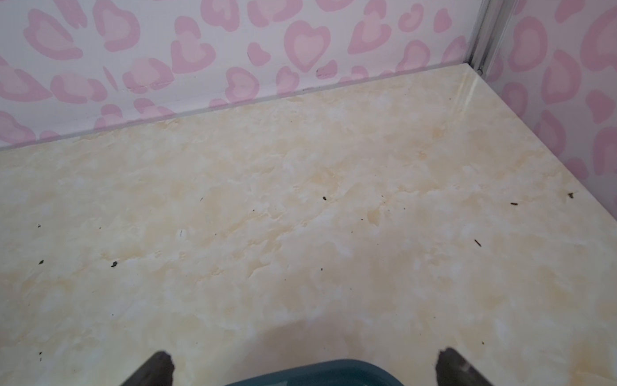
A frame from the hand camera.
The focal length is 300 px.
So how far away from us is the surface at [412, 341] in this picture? 26.0 cm, roughly.
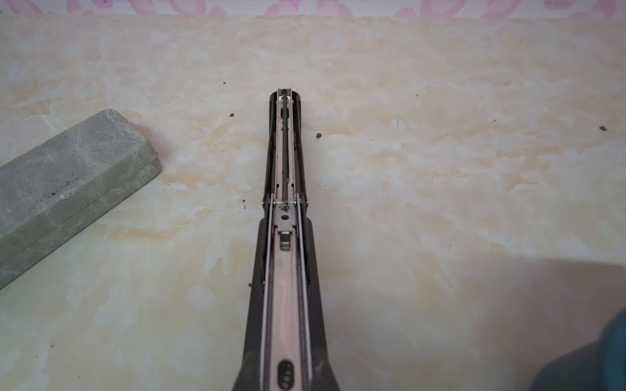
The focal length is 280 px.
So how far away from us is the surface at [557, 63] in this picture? 34.0 cm, roughly.
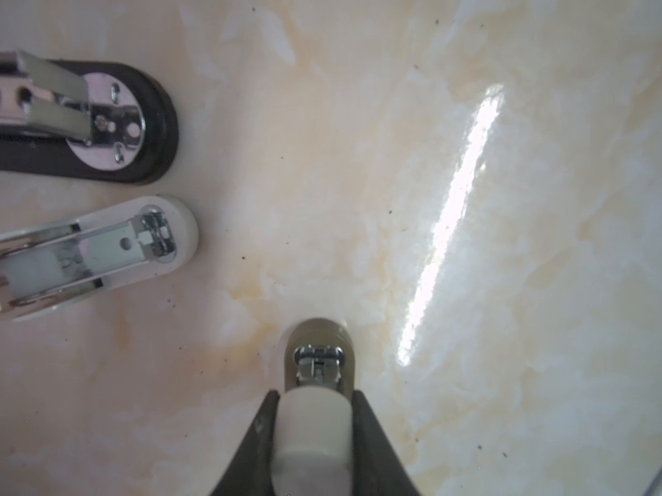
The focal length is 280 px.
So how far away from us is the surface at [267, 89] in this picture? 9.5 cm, roughly.
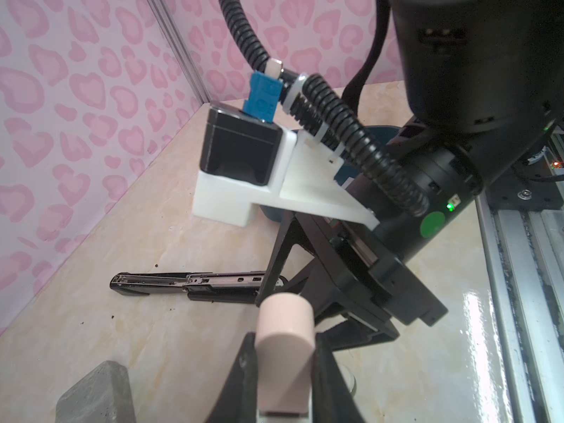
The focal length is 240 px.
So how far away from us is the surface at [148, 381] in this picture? 29.7 cm, roughly.
